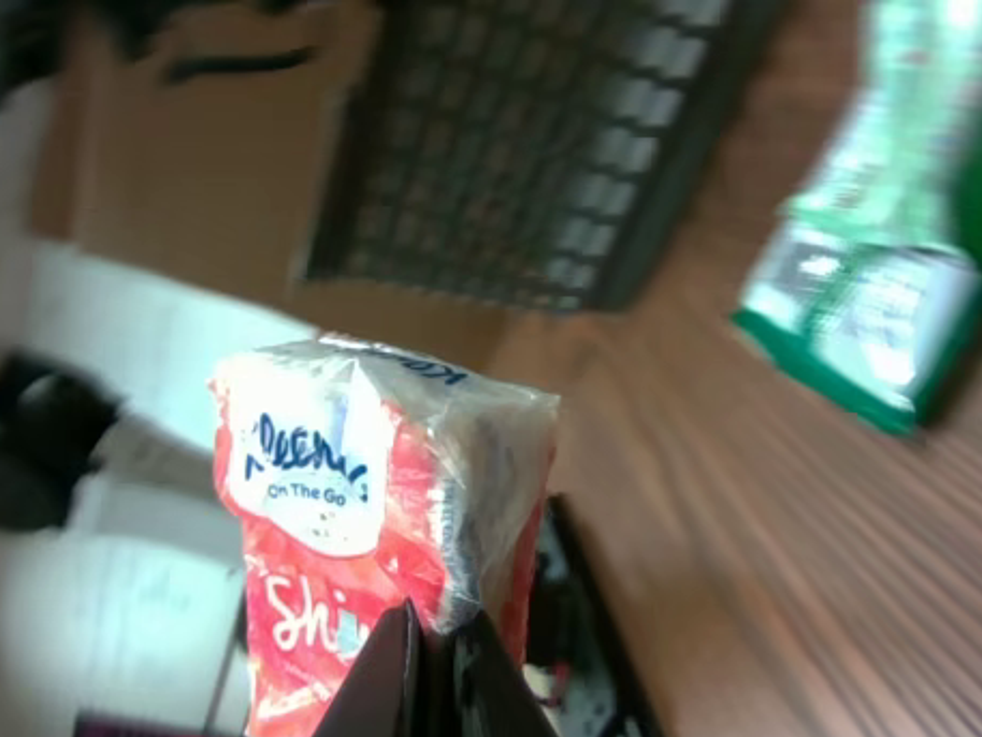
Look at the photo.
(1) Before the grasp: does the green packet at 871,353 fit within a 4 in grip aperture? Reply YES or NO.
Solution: YES.
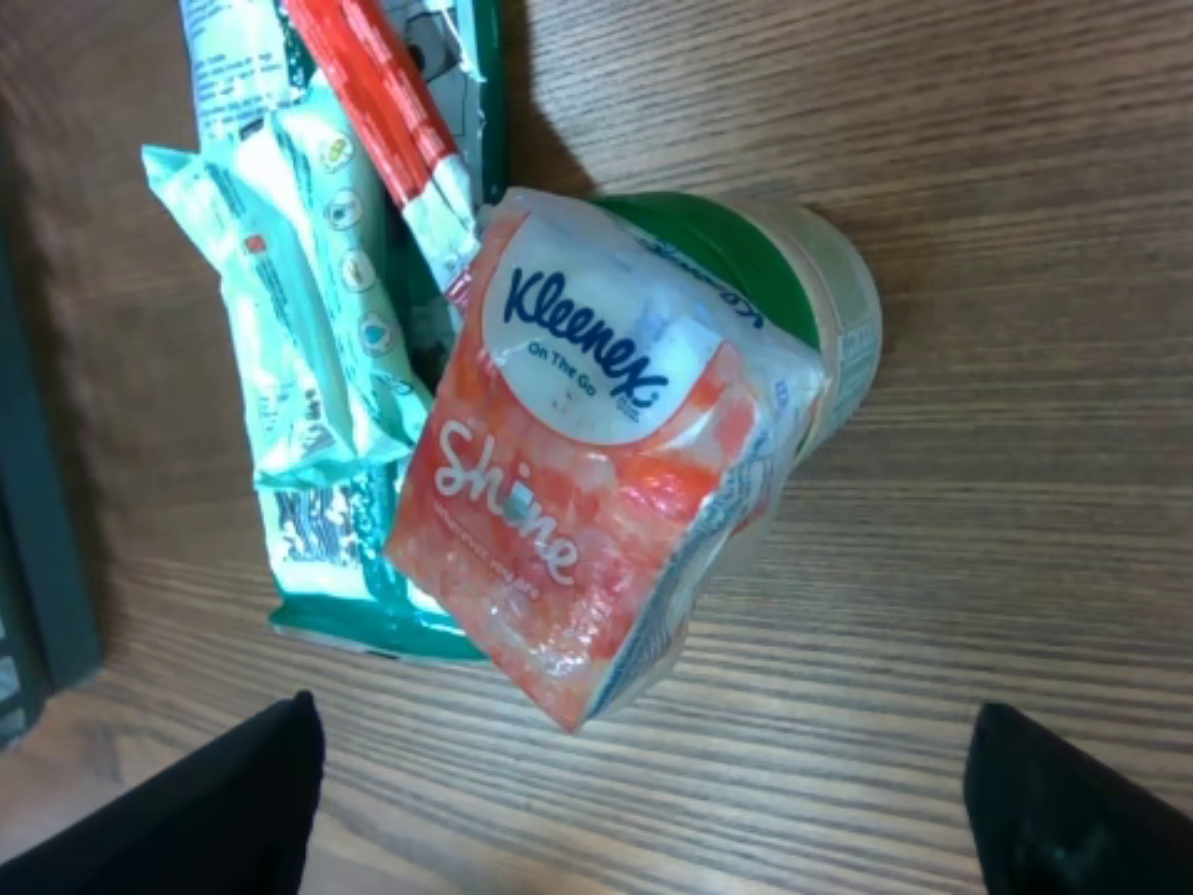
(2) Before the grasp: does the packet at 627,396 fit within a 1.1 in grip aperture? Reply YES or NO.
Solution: NO.
